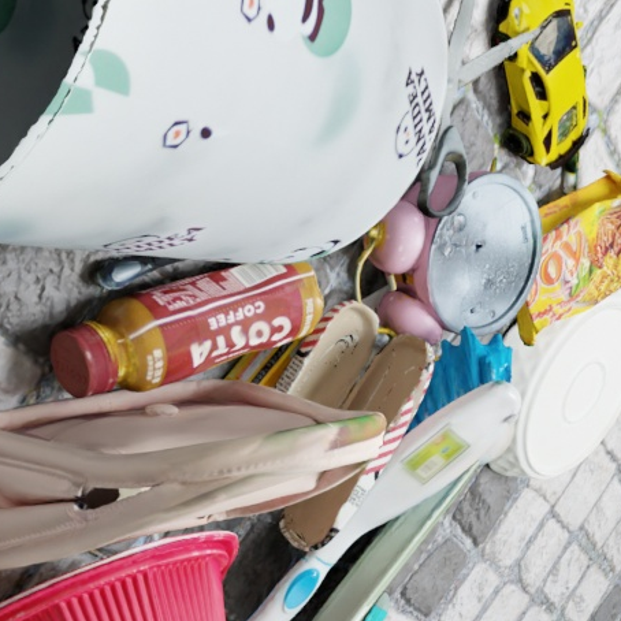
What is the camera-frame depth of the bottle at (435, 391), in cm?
96.9
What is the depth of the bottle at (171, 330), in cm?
75.5
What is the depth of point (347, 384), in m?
0.791
